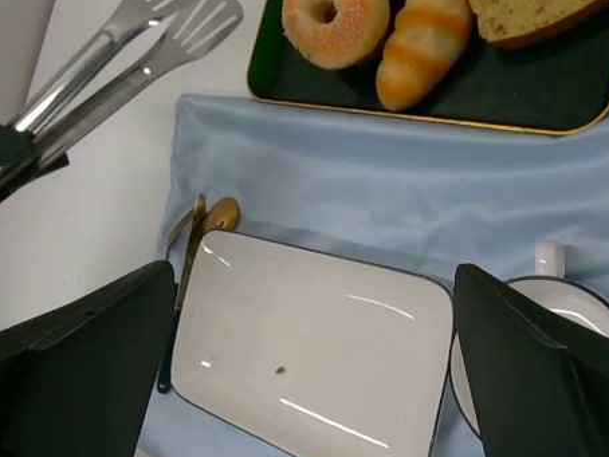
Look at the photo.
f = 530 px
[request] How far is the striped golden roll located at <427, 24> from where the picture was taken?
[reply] around 36.9 centimetres
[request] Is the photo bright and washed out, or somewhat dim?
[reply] Somewhat dim
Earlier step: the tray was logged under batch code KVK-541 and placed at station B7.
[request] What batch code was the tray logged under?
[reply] The tray was logged under batch code KVK-541.
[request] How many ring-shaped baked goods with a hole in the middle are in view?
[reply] One
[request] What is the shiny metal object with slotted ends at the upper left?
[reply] A pair of tongs
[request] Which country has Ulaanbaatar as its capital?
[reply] Ulaanbaatar is the capital of Mongolia.
